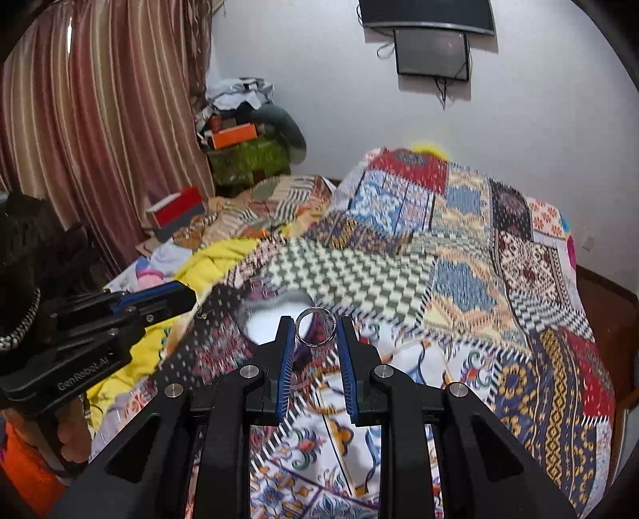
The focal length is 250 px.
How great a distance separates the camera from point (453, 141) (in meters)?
1.105

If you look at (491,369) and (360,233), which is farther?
(360,233)

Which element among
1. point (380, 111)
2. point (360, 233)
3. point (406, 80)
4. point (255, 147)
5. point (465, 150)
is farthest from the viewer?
point (255, 147)

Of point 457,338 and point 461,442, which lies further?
point 457,338

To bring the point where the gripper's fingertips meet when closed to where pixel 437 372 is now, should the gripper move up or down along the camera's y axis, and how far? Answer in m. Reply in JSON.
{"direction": "down", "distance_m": 0.083}

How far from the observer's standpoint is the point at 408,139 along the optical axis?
1.253 m

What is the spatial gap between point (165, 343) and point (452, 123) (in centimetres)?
155.5

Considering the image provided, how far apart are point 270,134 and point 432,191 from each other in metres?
1.246

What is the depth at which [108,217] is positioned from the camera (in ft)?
3.901

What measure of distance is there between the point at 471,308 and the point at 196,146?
1.864 meters

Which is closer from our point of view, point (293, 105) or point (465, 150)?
point (465, 150)

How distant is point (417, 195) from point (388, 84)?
0.972m

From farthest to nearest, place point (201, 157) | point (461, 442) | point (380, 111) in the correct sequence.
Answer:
point (201, 157), point (380, 111), point (461, 442)

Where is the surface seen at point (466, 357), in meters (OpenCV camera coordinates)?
(0.176, 0.106, 0.226)

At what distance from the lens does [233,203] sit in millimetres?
984

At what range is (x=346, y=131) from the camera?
1.429 metres

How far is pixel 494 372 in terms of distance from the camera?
0.205m

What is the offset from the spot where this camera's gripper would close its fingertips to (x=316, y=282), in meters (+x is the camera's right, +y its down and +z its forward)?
(0.005, -0.009, 0.237)

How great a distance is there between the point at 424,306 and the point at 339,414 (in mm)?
170

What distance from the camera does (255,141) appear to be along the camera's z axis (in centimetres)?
141.8

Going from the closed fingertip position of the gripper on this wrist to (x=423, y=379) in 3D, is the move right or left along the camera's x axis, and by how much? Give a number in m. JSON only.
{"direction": "right", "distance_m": 0.121}

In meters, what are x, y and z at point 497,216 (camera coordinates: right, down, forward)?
(0.496, -0.126, 0.515)

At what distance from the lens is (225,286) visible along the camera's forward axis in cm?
39.1

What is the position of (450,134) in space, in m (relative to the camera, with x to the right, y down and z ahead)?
(0.782, -0.730, 1.087)

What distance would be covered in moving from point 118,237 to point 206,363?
1557mm

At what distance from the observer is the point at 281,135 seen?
5.011 ft

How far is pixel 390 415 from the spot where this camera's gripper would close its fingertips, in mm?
75
